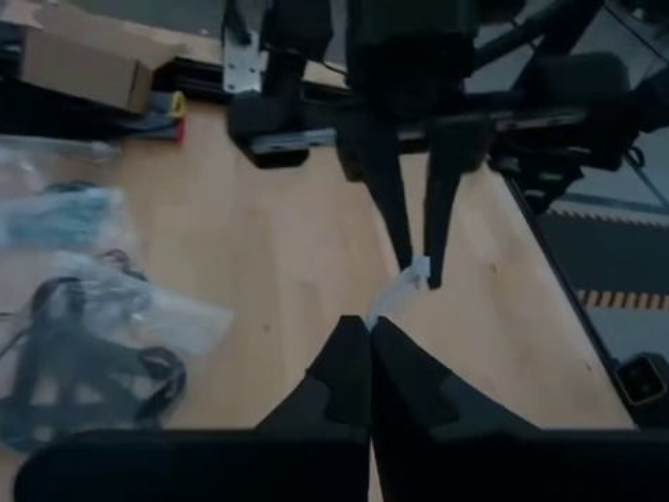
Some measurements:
From this vantage point, how far off is pixel x=141, y=214? -> 47.1 cm
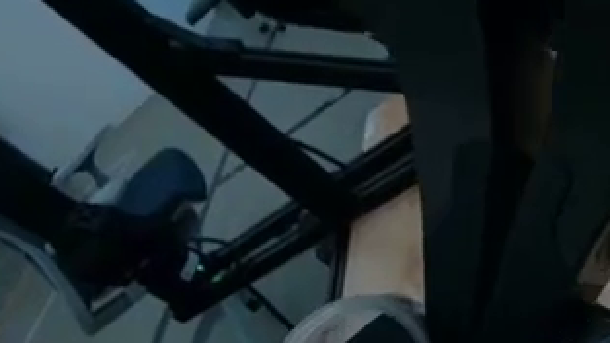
From this vantage point, how far off is pixel x=135, y=100? -> 441.9 cm
